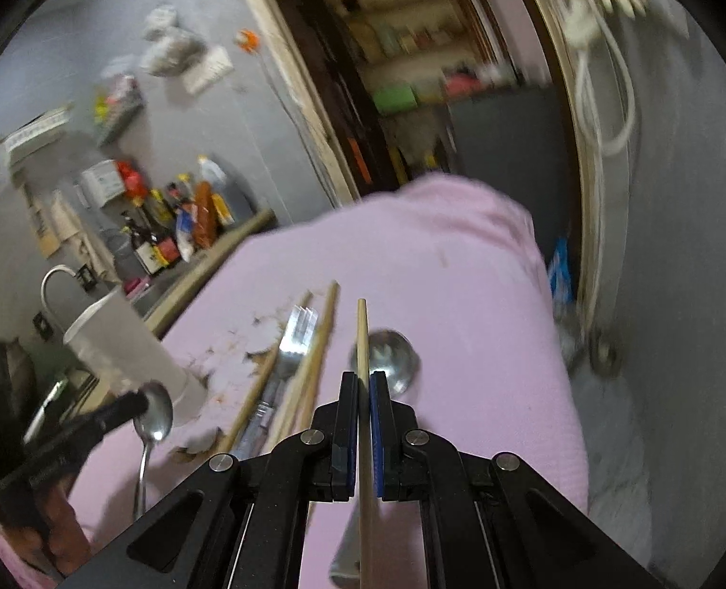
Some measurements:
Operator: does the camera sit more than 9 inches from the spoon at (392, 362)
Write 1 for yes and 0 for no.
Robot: 0
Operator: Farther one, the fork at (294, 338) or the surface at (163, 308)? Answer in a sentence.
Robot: I'd go with the surface at (163, 308).
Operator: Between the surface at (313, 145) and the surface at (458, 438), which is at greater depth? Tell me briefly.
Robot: Looks like the surface at (313, 145).
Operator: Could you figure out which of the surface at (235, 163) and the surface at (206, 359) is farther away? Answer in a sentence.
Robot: The surface at (235, 163) is farther.
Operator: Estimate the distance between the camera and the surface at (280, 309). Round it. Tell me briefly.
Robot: Around 12 inches.
